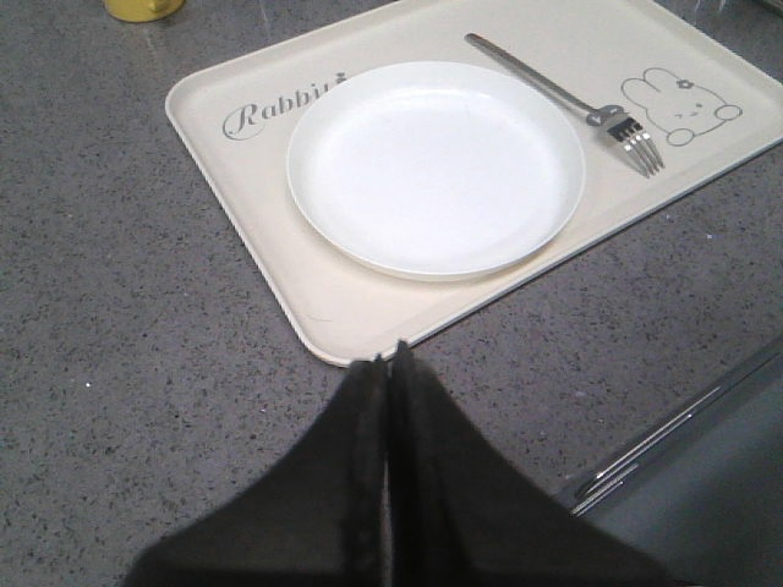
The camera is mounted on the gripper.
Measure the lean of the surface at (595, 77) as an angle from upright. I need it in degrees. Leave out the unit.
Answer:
90
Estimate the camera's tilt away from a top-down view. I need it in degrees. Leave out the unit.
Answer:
33
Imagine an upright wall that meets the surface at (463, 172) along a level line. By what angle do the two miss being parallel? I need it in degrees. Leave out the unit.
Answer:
90
